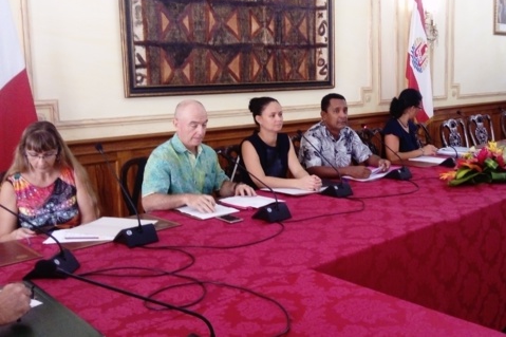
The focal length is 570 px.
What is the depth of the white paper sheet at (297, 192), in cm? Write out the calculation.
Edge pixels: (260, 190), (324, 189)
Real size: about 25.3 cm
Apparent size = sqrt((324 - 260)^2 + (190 - 189)^2) = 64 px
Distance from the camera = focal length * real size / apparent size = 570 * 25.3 / 64 = 225.3 cm
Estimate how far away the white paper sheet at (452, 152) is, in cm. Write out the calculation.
Edge pixels: (437, 150), (469, 152)
Real size: about 17.8 cm
Apparent size = sqrt((469 - 437)^2 + (152 - 150)^2) = 32 px
Distance from the camera = focal length * real size / apparent size = 570 * 17.8 / 32 = 317.1 cm
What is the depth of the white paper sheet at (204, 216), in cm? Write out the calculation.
Edge pixels: (184, 213), (238, 209)
Real size: about 18.1 cm
Apparent size = sqrt((238 - 184)^2 + (213 - 209)^2) = 54 px
Distance from the camera = focal length * real size / apparent size = 570 * 18.1 / 54 = 191.1 cm
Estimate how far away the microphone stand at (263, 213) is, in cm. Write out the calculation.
Edge pixels: (218, 150), (282, 221)
Real size: about 29.7 cm
Apparent size = sqrt((282 - 218)^2 + (221 - 150)^2) = 96 px
Distance from the camera = focal length * real size / apparent size = 570 * 29.7 / 96 = 176.3 cm
